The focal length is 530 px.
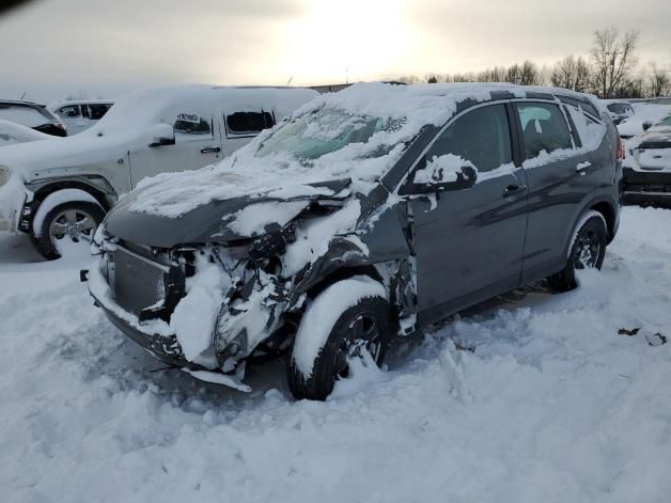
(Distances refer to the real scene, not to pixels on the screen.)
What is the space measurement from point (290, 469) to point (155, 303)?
3.69 feet

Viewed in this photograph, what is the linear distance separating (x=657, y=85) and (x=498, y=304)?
7595cm

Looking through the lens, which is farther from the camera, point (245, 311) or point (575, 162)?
point (575, 162)

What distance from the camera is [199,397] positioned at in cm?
315

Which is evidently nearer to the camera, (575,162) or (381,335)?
(381,335)

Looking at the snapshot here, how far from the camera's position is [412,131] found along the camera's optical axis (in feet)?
10.9

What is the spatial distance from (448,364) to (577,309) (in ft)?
5.17

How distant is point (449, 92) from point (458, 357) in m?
1.80

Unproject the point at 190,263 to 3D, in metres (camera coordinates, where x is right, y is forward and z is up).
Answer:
(-0.75, 2.77, -0.06)

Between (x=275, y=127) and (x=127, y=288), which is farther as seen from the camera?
(x=275, y=127)

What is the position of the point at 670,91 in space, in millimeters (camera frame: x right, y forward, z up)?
(40534, 64333, 19395)

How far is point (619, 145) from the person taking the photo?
4914 mm

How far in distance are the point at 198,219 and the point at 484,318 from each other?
249cm

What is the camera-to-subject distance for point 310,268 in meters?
2.80

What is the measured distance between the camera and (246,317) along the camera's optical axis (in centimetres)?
261

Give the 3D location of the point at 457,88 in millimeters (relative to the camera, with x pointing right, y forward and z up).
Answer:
(881, 3836, 1178)

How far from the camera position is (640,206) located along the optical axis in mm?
8506

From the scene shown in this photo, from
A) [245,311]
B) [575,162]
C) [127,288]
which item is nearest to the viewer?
[245,311]

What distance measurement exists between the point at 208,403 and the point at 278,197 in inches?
50.2

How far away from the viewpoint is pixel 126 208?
11.0ft

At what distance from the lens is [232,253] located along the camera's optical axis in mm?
2760

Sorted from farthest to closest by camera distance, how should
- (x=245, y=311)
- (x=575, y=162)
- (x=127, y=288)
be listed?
(x=575, y=162) > (x=127, y=288) > (x=245, y=311)

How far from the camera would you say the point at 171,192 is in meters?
3.23
